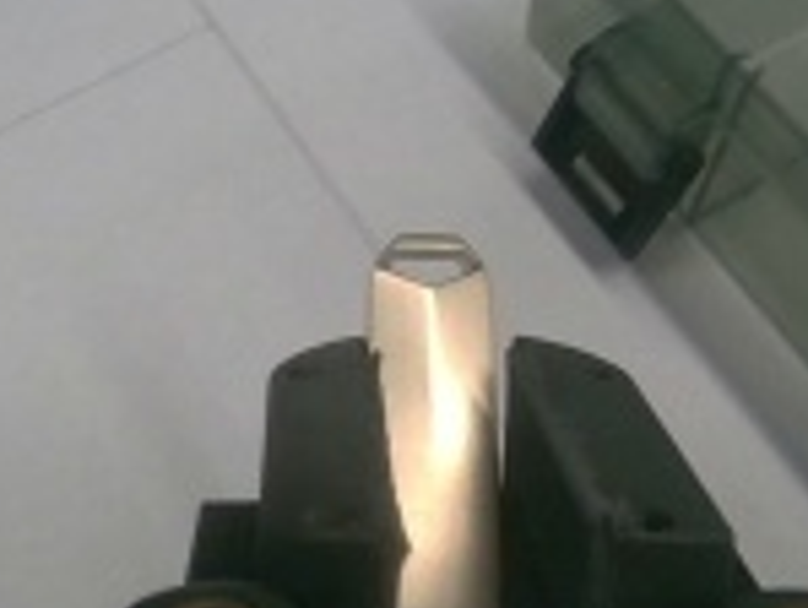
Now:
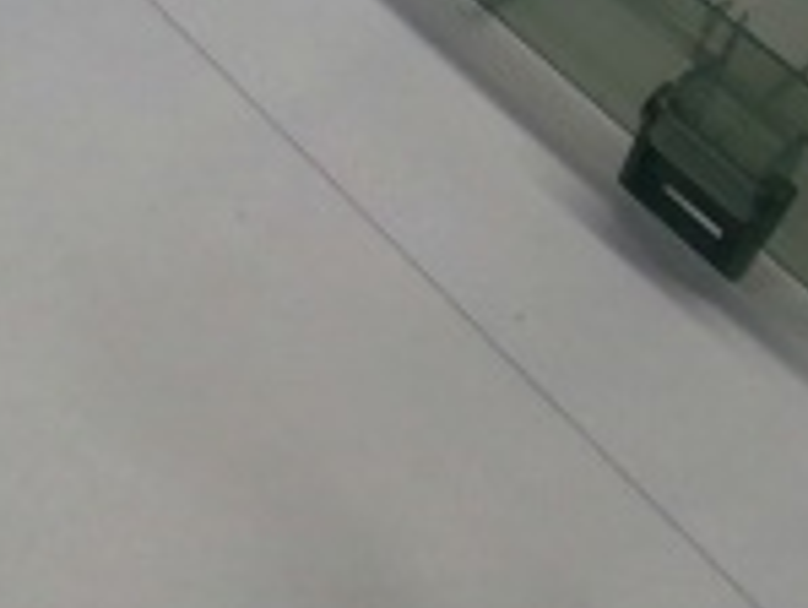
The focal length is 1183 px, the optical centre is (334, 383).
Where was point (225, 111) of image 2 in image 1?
hidden
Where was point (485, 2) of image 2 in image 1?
out of view
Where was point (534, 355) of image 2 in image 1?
out of view
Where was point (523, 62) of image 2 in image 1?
out of view
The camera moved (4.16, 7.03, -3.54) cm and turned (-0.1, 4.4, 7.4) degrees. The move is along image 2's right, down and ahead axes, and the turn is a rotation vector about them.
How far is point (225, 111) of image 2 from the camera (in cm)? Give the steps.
In image 1: hidden, so can't triangulate
Estimated depth ≈ 21.8 cm
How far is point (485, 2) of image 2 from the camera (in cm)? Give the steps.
In image 1: out of view, so can't triangulate
Estimated depth ≈ 22.1 cm
